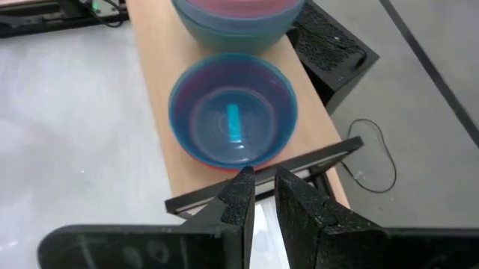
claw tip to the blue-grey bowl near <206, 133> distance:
6.1 in
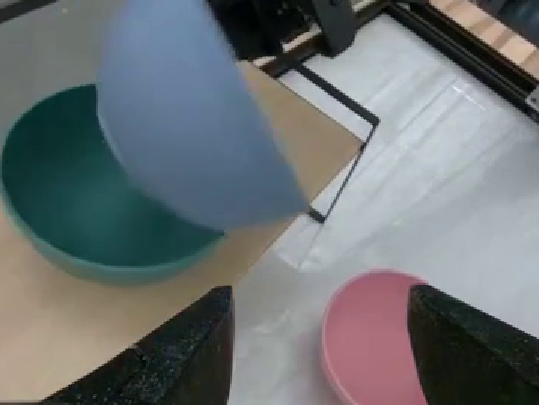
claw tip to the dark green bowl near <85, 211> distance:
10.4 in
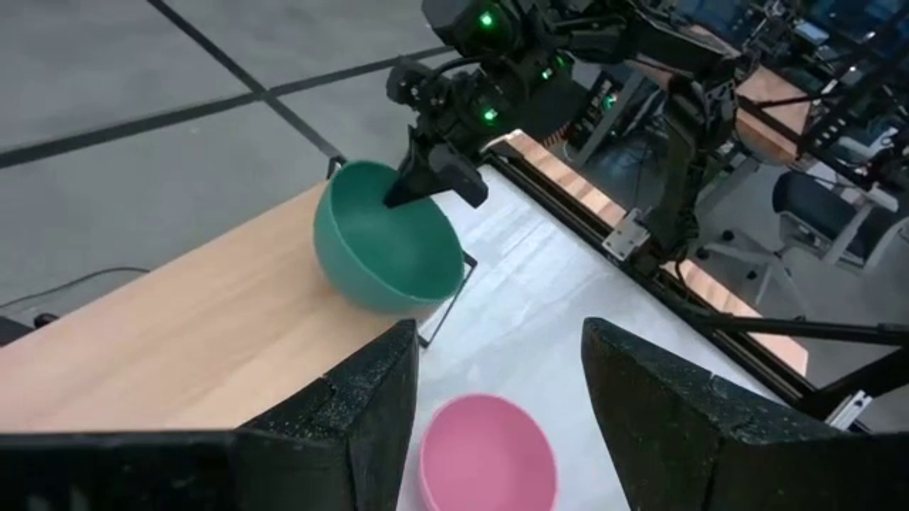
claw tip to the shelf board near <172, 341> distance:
12.9 in
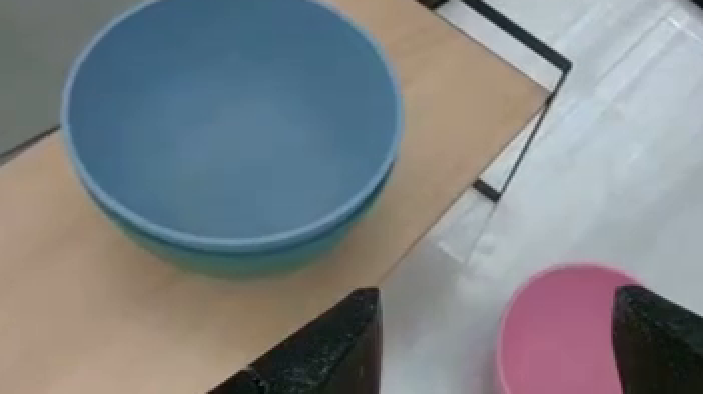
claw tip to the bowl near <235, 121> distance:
10.0 in
